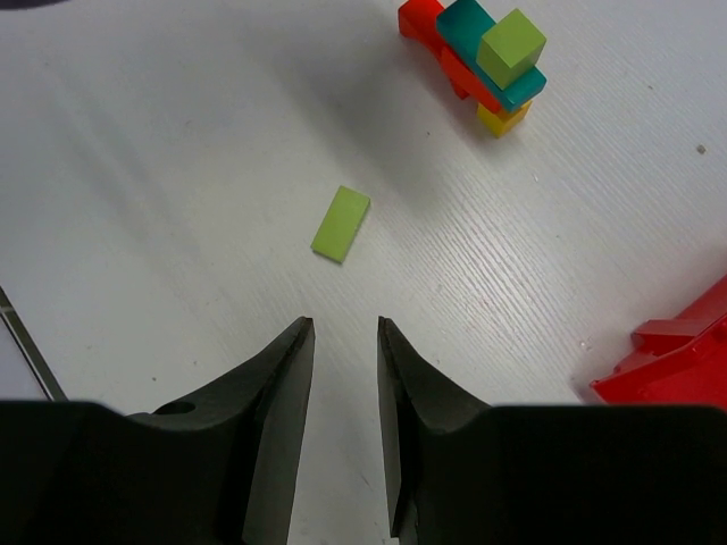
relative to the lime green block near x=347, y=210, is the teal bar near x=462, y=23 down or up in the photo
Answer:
up
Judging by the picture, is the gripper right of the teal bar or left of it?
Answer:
left
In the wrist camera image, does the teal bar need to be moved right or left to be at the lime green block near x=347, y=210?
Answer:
left
